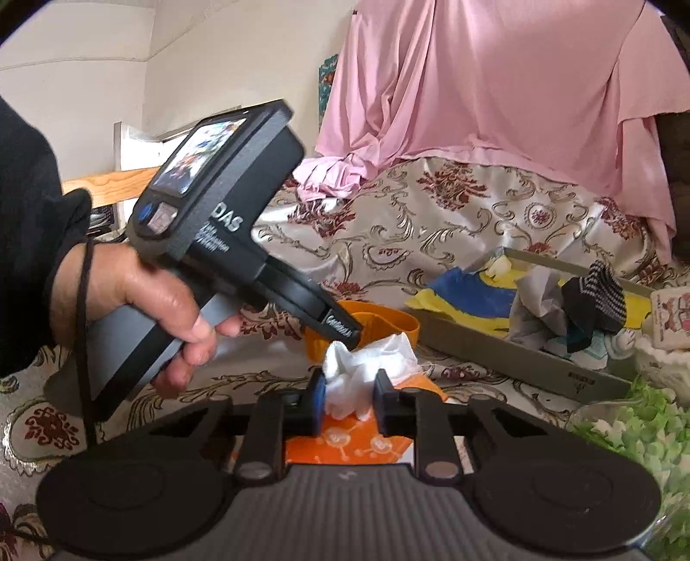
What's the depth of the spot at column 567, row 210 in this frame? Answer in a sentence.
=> The camera depth at the spot at column 567, row 210 is 0.466 m.
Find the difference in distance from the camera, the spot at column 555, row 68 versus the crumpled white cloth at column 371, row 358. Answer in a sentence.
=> How much farther the spot at column 555, row 68 is than the crumpled white cloth at column 371, row 358 from the camera: 0.497 m.
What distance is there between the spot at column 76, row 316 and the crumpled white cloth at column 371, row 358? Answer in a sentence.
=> The distance from the spot at column 76, row 316 to the crumpled white cloth at column 371, row 358 is 0.126 m.
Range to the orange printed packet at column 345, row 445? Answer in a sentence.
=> The distance between the lens and the orange printed packet at column 345, row 445 is 0.127 m.
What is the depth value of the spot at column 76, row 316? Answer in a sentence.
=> The range from the camera to the spot at column 76, row 316 is 0.093 m.
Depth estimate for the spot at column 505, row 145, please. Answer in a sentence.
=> By my estimate, the spot at column 505, row 145 is 0.764 m from the camera.
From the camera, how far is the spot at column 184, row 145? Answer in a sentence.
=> The spot at column 184, row 145 is at a depth of 0.136 m.
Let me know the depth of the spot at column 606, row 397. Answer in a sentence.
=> The spot at column 606, row 397 has a depth from the camera of 0.176 m.
